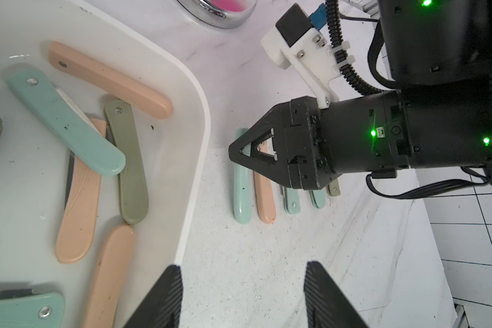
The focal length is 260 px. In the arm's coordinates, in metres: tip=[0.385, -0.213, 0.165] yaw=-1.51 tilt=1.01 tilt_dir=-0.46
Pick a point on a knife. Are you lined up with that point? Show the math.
Knife: pixel (7, 306)
Spot straight below the gripper: (126, 251)
Offset right in the picture ≈ -0.064 m
Offset up in the picture ≈ -0.025 m
Picture right, in the arm's axes = (cos(yaw), sin(yaw)) = (cos(-1.51), sin(-1.51)) = (0.061, -0.998)
Picture up, in the arm's axes = (-sin(yaw), cos(yaw)) = (0.998, 0.061)
Move = offset right × picture right + offset up × picture up = -0.064 × (0.061, -0.998) + (-0.025) × (0.998, 0.061) = (-0.029, 0.062) m
Goal = tip + move = (0.385, -0.213) + (-0.029, 0.062) = (0.356, -0.151) m
Distance to move = √((-0.029)² + 0.062²) = 0.068 m
Lined up (within 0.02 m)? 0.068 ≥ 0.02, so no
